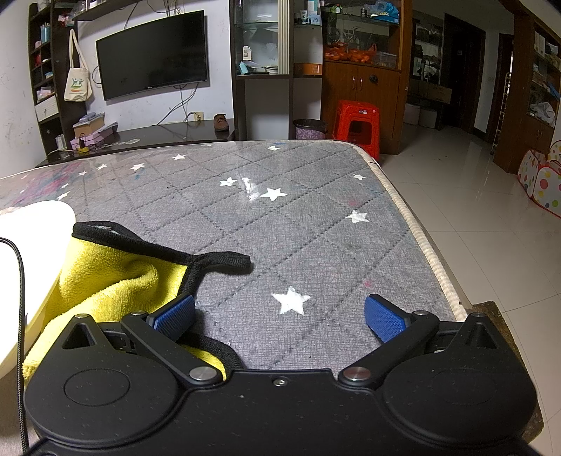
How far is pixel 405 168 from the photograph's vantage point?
1973mm

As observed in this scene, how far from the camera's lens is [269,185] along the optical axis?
264 mm

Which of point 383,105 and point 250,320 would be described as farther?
point 383,105

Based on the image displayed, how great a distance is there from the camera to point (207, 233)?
0.658 ft

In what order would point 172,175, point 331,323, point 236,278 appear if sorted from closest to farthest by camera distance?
point 331,323 → point 236,278 → point 172,175

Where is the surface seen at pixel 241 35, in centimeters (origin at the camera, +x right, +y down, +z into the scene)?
(-27.0, -135.2, 142.2)

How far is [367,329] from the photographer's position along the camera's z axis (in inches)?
5.23

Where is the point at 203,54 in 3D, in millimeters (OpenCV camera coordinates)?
(-597, -1383, 1637)

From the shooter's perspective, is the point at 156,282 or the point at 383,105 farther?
the point at 383,105

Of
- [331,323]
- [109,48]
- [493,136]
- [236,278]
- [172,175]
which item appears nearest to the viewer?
[331,323]

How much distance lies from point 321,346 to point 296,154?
0.26 m

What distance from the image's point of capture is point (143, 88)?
1762 mm

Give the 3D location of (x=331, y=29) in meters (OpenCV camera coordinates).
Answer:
(0.432, -1.701, 1.687)

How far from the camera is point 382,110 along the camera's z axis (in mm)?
1918

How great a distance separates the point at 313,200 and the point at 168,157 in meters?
0.23

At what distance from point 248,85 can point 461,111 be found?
13.384 feet

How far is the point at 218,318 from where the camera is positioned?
0.457 ft

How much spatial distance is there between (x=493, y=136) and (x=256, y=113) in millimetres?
3881

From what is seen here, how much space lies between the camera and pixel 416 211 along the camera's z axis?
58.21 inches

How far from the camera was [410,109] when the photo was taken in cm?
300.4

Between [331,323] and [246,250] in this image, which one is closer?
[331,323]

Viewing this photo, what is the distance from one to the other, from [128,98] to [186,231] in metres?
2.38

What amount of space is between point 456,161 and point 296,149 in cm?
276.3
